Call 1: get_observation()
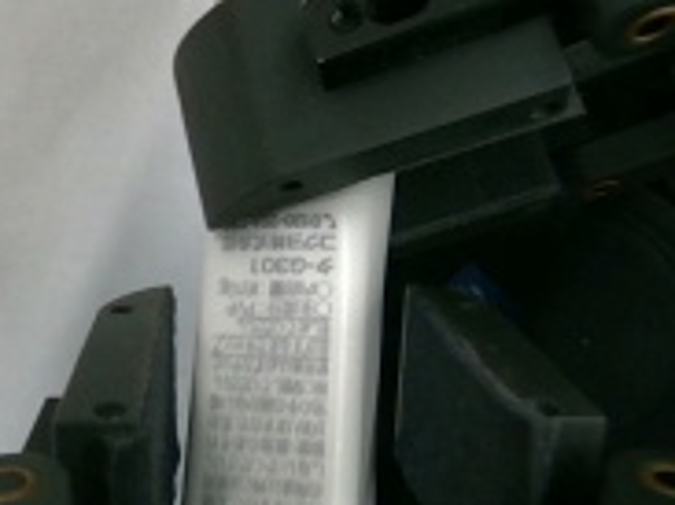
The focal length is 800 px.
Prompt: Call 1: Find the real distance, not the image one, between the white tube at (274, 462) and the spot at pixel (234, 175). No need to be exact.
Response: 32 millimeters

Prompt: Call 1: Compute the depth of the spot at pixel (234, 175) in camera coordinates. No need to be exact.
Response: 78 millimeters

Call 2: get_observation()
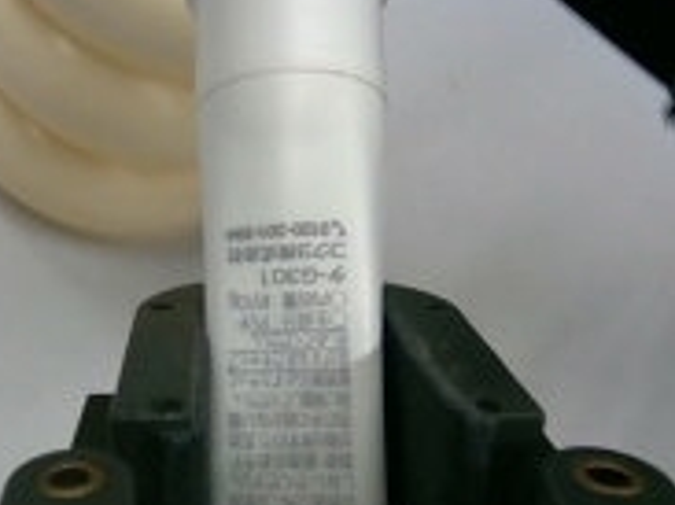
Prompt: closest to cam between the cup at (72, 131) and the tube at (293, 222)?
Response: The tube

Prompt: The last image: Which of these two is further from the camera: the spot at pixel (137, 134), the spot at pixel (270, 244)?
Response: The spot at pixel (137, 134)

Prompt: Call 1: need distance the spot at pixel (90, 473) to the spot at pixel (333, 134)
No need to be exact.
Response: 38 millimeters

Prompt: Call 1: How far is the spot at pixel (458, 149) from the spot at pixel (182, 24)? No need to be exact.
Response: 126 millimeters

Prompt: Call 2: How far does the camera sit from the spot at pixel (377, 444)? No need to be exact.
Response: 90 millimeters

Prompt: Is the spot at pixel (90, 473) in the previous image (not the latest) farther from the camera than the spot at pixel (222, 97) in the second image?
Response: No

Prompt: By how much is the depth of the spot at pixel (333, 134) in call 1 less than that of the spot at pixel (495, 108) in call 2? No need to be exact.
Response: 337 millimeters

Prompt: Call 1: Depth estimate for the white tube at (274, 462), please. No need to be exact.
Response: 87 millimeters

